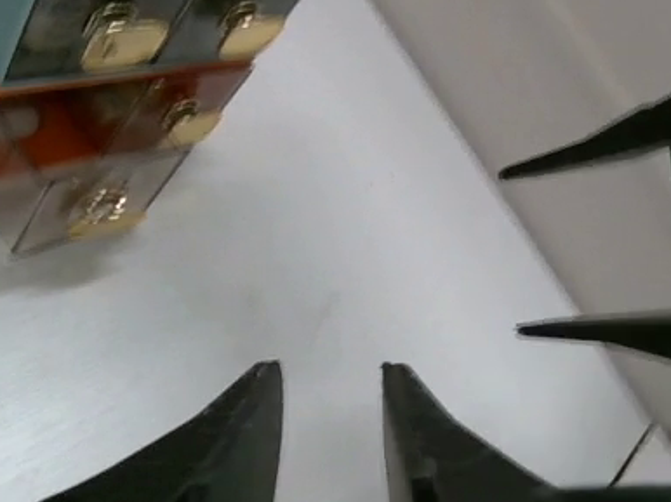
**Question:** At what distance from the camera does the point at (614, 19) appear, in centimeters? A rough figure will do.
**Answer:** 59 cm

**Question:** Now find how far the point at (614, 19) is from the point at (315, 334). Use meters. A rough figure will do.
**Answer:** 0.39 m

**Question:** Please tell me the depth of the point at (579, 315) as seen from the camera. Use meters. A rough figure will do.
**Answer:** 0.66 m

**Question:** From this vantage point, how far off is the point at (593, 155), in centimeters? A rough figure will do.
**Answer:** 26 cm

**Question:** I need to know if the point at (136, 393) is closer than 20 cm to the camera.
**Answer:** no

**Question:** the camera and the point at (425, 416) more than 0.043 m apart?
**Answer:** yes

